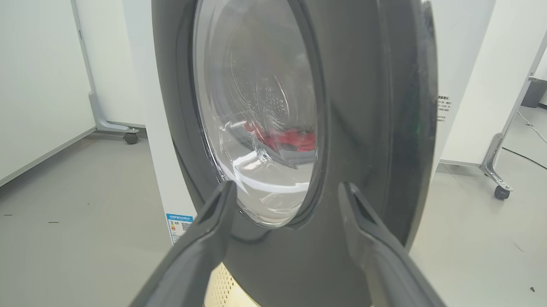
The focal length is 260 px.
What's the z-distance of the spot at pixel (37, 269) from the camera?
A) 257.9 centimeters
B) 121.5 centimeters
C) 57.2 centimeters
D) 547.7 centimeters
C) 57.2 centimeters
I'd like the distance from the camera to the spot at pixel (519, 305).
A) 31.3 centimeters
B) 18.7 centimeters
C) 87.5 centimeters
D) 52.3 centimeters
D) 52.3 centimeters
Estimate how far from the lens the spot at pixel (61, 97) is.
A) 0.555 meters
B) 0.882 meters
B) 0.882 meters
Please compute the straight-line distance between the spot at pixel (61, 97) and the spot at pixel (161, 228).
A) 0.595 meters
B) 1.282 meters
A) 0.595 meters
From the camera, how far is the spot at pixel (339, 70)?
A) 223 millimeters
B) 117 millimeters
B) 117 millimeters
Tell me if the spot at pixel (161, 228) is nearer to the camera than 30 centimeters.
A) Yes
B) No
B) No
